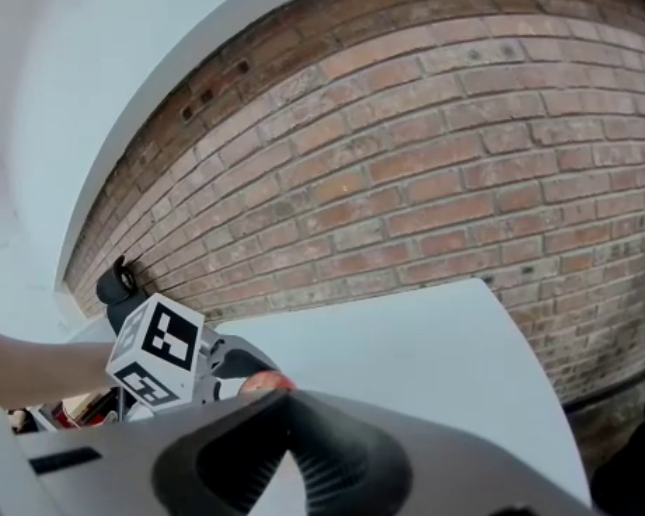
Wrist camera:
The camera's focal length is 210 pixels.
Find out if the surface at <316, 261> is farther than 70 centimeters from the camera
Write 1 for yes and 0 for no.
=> 0
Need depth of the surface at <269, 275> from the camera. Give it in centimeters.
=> ~57 centimeters
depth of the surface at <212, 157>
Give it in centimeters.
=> ~48 centimeters
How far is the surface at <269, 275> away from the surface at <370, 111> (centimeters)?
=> ~45 centimeters
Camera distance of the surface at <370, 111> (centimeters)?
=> ~38 centimeters
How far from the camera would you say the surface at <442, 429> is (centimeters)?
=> ~6 centimeters
